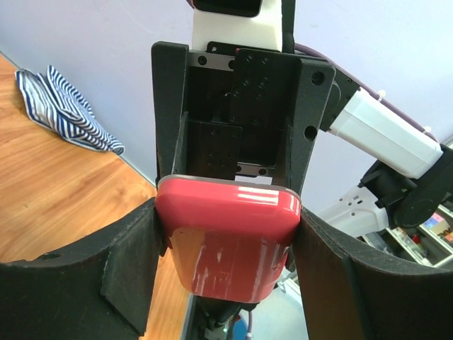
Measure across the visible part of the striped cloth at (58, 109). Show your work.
Physical size ≈ 22.3 cm
Edge pixels: (18, 70), (101, 150)
Apparent size = sqrt((101 - 18)^2 + (150 - 70)^2) = 115 px
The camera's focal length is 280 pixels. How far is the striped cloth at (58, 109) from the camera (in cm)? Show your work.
Distance = focal length * physical size / apparent size = 280 * 22.3 / 115 = 54.3 cm
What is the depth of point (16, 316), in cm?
4.8
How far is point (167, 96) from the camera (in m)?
0.162
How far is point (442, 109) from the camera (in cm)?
65.6
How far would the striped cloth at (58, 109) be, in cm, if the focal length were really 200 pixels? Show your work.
Distance = focal length * physical size / apparent size = 200 * 22.3 / 115 = 38.8 cm
